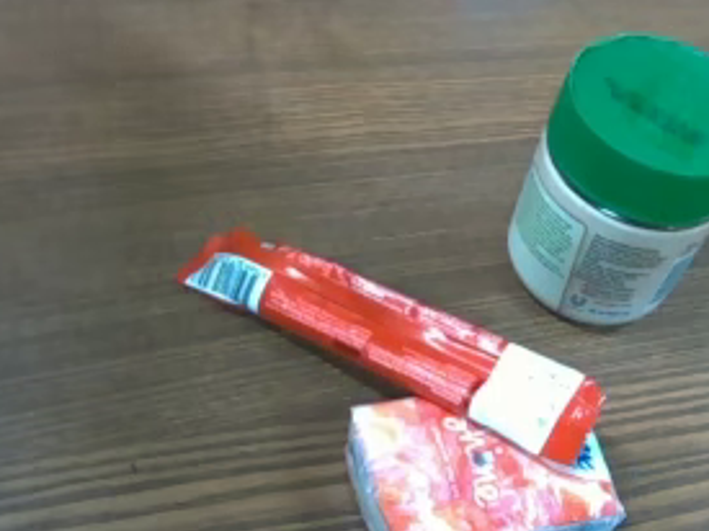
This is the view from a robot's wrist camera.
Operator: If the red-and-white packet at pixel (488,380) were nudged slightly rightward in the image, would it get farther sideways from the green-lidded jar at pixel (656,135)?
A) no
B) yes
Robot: A)
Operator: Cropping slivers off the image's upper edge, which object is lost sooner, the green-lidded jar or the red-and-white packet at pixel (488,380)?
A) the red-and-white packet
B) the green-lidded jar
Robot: B)
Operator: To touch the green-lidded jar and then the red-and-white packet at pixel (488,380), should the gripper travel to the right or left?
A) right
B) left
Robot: B)
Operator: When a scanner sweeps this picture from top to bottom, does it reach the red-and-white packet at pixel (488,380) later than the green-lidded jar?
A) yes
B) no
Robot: A)
